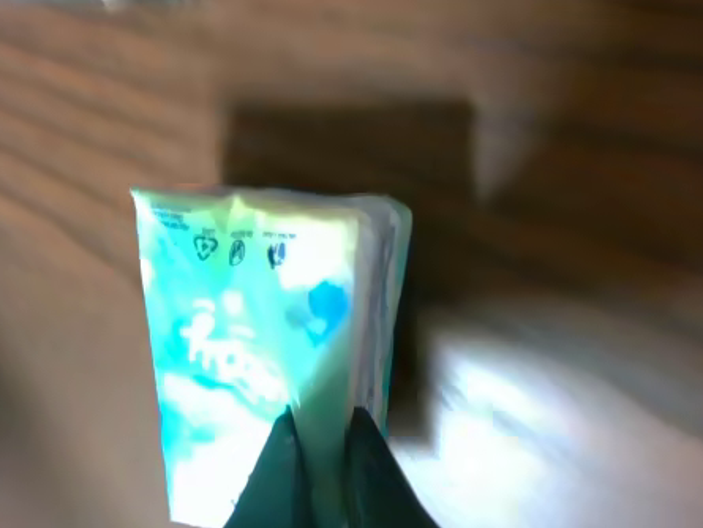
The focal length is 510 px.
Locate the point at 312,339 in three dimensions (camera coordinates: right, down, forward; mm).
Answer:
(-7, 12, 84)

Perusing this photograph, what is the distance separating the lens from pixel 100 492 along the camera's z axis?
0.603ft

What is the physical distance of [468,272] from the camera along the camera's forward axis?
102mm

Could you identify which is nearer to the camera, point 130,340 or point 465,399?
point 465,399

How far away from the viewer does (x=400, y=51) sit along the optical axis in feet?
0.31

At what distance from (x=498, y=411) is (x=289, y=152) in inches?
2.75

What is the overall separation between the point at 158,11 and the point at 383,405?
0.10m

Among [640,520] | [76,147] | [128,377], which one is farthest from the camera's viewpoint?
[128,377]

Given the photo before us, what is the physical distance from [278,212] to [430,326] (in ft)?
0.14

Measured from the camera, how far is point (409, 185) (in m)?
0.10

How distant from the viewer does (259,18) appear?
0.334ft

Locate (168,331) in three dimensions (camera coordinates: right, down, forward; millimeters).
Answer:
(-35, 13, 96)

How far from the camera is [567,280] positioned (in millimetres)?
95

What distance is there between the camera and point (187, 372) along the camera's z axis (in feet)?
0.32

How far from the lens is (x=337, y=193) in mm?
108

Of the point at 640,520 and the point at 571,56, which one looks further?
the point at 640,520

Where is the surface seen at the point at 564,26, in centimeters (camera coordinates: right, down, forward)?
(3.3, -3.8, 8.3)

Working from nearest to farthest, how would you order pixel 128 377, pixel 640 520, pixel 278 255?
pixel 278 255 < pixel 640 520 < pixel 128 377

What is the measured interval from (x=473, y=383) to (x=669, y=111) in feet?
0.20

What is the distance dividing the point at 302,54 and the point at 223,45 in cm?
1.9

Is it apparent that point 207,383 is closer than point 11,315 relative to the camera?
Yes

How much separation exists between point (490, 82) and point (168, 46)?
2.80 inches

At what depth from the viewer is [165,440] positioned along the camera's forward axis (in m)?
0.10
